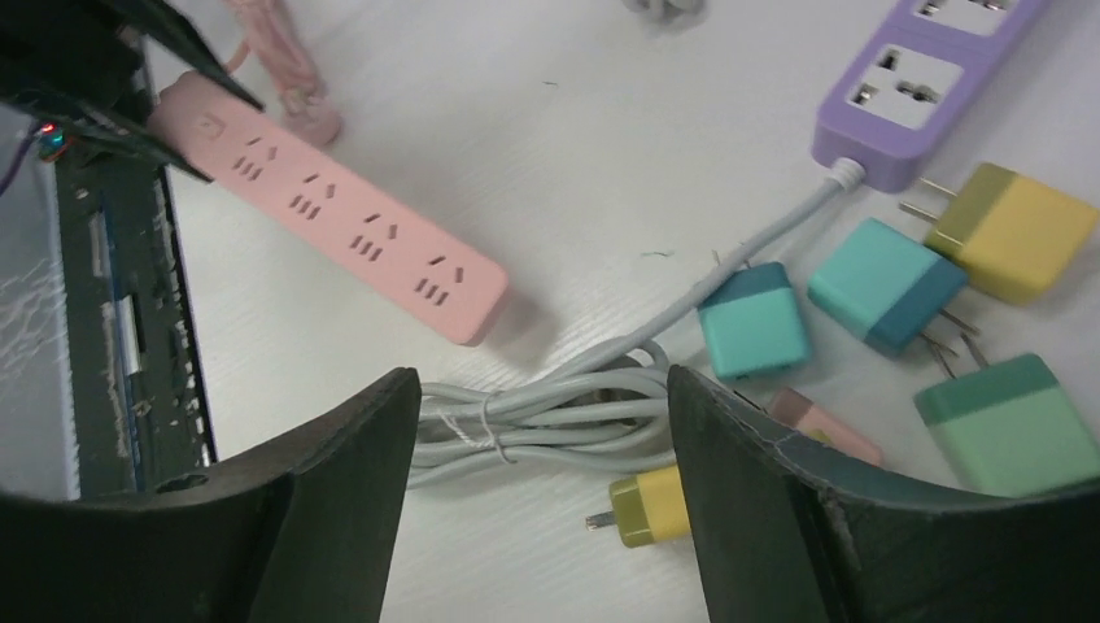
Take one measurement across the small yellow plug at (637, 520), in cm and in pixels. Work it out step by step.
True size ≈ 2.6 cm
Endpoints: (627, 478), (643, 545)
Size in the image = sqrt((643 - 627)^2 + (545 - 478)^2) = 69 px
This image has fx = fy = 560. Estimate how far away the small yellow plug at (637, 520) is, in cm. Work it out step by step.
Depth = focal length * true size / size in the image = 560 * 2.6 / 69 = 21.1 cm
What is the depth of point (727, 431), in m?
0.098
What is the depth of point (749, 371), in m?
0.240
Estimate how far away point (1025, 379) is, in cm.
20.2
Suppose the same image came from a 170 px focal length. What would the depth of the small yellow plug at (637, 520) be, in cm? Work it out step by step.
Depth = focal length * true size / size in the image = 170 * 2.6 / 69 = 6.4 cm
